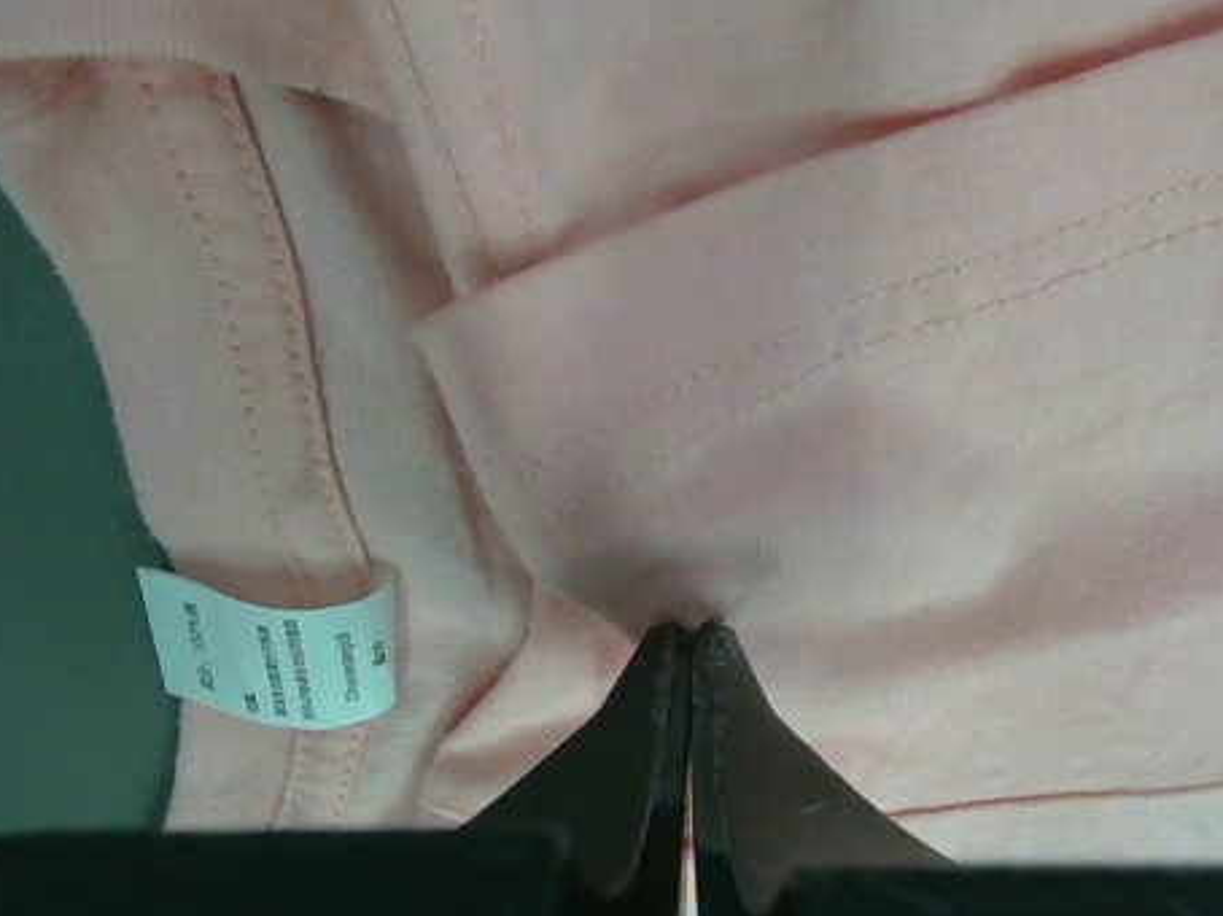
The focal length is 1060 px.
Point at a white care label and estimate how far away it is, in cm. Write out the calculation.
Pixel: (297, 669)
Edge pixels: (158, 647), (392, 653)
Size in the image = √((392 − 158)² + (653 − 647)²) = 234 px
Physical size ≈ 3.4 cm
Depth = focal length × physical size / size in the image = 1060 × 3.4 / 234 = 15.4 cm
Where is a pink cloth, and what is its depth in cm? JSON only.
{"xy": [979, 286], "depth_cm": 13.0}
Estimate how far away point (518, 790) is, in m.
0.089
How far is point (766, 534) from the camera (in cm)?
14.4
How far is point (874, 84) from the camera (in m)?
0.118
